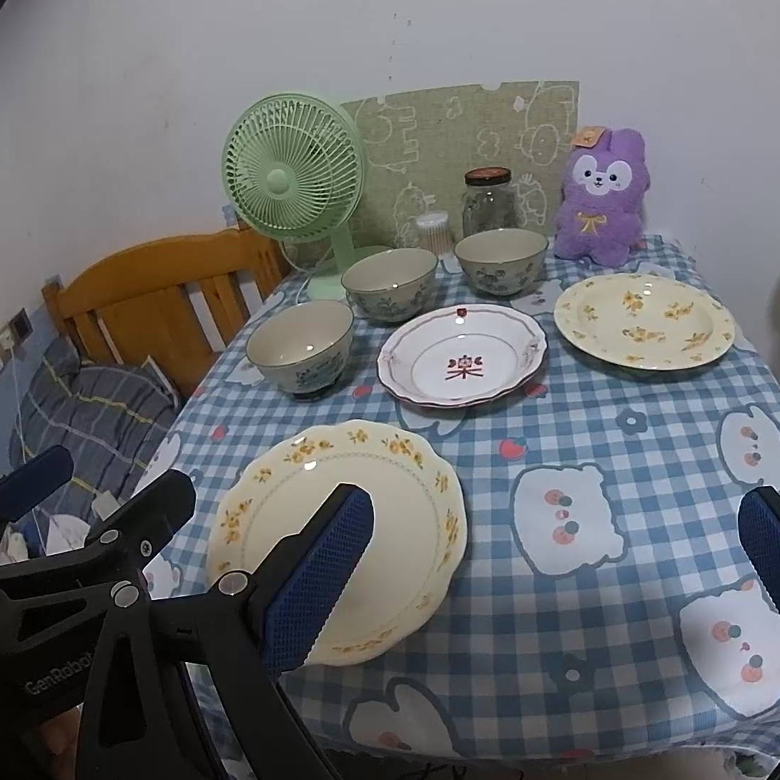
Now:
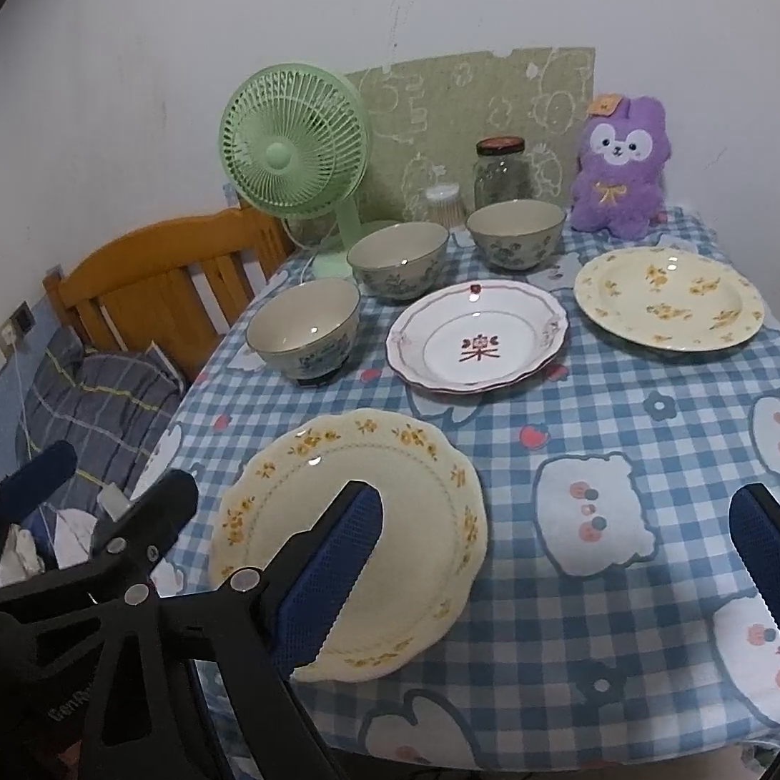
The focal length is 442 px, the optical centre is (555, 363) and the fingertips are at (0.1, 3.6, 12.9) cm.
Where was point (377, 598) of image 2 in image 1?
[364, 591]
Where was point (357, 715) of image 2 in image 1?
[343, 702]
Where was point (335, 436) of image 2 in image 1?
[329, 445]
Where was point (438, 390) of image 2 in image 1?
[425, 404]
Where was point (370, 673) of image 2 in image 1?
[354, 658]
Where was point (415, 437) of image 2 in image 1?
[402, 446]
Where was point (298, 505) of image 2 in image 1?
[292, 508]
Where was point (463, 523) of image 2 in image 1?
[445, 524]
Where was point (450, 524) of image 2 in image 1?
[433, 525]
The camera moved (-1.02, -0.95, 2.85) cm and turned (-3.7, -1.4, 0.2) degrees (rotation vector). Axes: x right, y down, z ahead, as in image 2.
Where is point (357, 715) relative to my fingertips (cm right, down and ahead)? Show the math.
Match in image 1: (343, 702)
Lens distortion: too large to triangulate
Estimated depth: about 18.3 cm
Right of the camera: about -12.0 cm
Down from the camera: about 21.3 cm
From the fingertips = (right, down, depth) - fingertips = (-12.0, 21.3, 18.3) - (0.1, 3.6, 12.9) = (-12.1, 17.7, 5.4) cm
Between the fingers? no
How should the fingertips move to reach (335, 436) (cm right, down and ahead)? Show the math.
Match in image 1: (329, 445)
Lens distortion: too large to triangulate
Estimated depth: about 32.4 cm
Right of the camera: about -17.9 cm
Down from the camera: about 5.9 cm
From the fingertips = (right, down, depth) - fingertips = (-17.9, 5.9, 32.4) - (0.1, 3.6, 12.9) = (-18.0, 2.3, 19.5) cm
Between the fingers? no
